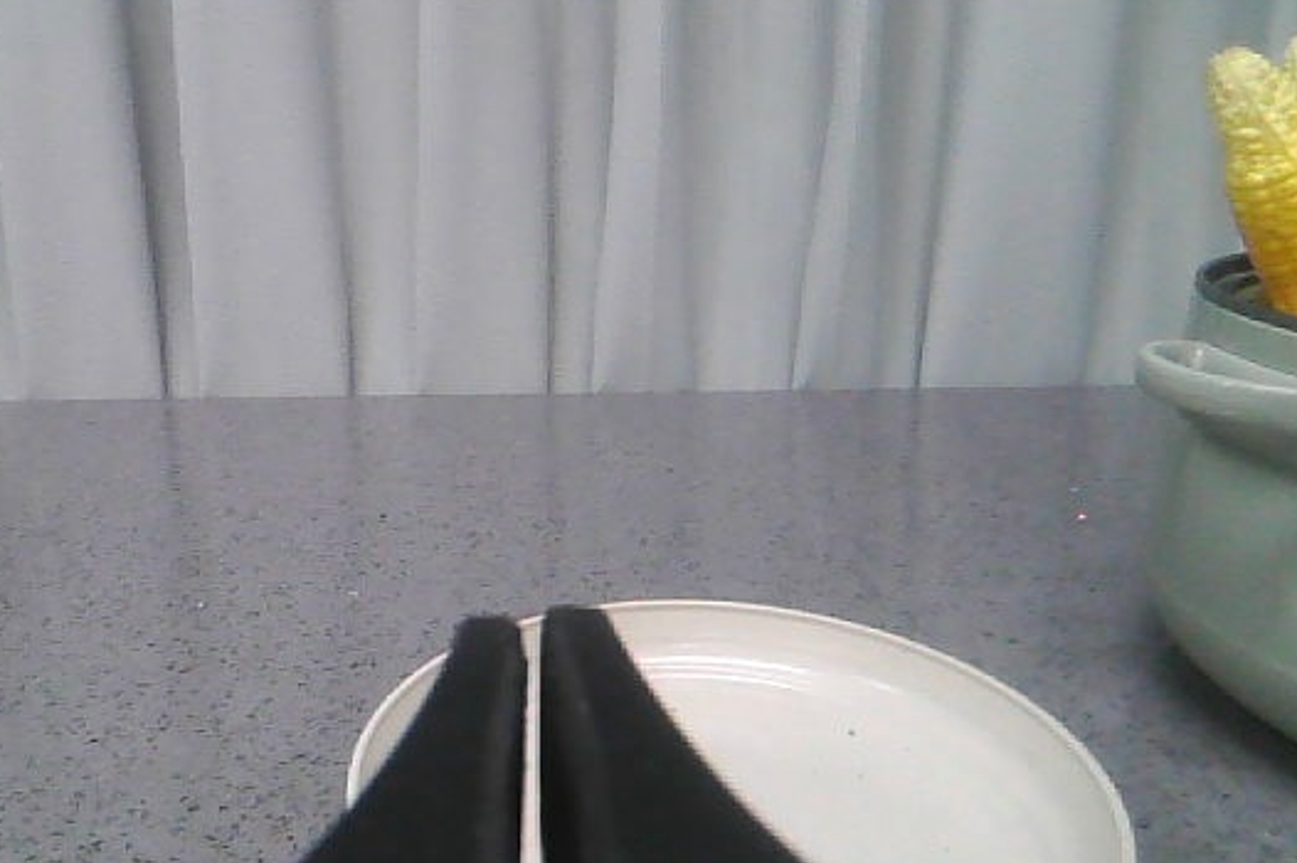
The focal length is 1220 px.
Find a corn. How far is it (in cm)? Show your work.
Position in the image: (1280, 112)
Edge pixels: (1276, 65), (1276, 306)
Span in pixels = 306 - 65 = 241 px
True span ~ 7.0 cm
Depth = focal length * true span / span in pixels = 1220 * 7.0 / 241 = 35.4 cm
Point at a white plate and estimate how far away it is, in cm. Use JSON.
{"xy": [903, 770], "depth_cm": 35.6}
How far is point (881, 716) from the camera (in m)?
0.377
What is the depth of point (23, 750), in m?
0.387
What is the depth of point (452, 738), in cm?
9.0
